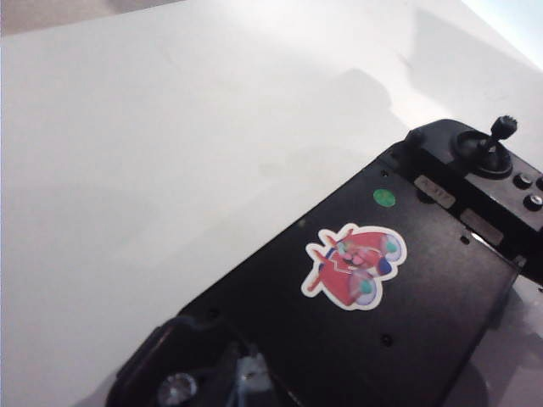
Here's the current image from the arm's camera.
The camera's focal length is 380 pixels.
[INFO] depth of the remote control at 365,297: 14.5 cm
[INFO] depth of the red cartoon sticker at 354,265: 15.2 cm
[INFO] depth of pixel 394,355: 13.5 cm
